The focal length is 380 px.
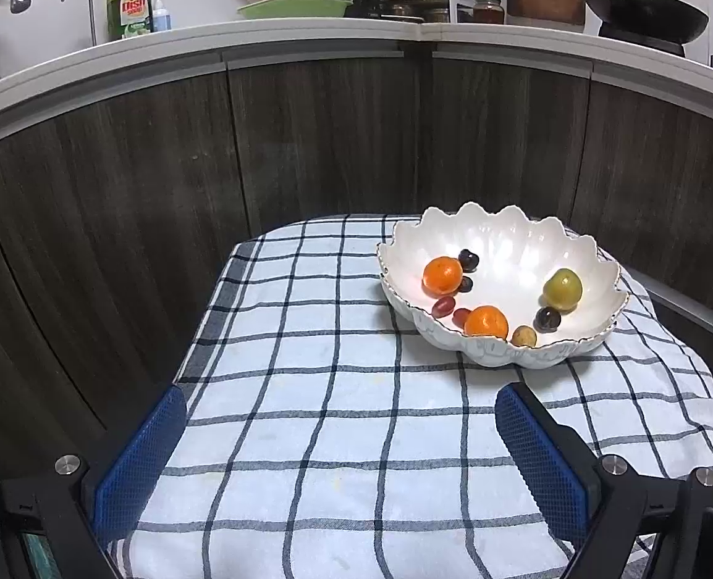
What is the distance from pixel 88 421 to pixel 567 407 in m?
0.73

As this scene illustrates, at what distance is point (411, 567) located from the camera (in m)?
0.20

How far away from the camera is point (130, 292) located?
0.52 meters

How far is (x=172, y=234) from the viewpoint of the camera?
1.751 feet

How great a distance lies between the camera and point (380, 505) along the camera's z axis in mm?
240

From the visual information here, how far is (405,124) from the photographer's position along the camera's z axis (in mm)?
774

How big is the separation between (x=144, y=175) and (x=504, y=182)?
646mm

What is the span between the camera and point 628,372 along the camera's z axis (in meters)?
0.32

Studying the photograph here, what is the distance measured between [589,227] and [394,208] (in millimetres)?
439

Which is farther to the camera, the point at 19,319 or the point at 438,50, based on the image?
the point at 438,50

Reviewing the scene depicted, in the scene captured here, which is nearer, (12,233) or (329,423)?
(329,423)

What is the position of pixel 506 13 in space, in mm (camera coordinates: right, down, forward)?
(497, -877, 911)

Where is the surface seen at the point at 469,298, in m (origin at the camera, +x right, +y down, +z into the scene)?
(0.131, 0.011, 0.430)

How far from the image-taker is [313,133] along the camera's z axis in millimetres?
630

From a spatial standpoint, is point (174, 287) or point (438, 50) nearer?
point (174, 287)

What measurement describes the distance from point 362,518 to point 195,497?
126 mm

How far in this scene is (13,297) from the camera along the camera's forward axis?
37.5cm

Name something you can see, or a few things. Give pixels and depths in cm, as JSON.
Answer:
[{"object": "small tan fruit", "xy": [523, 336], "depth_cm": 34.6}, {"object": "white scalloped bowl", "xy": [585, 252], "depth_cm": 41.5}, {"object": "checked cloth", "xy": [333, 450], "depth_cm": 28.2}, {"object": "green fruit", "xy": [561, 287], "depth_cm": 38.0}]
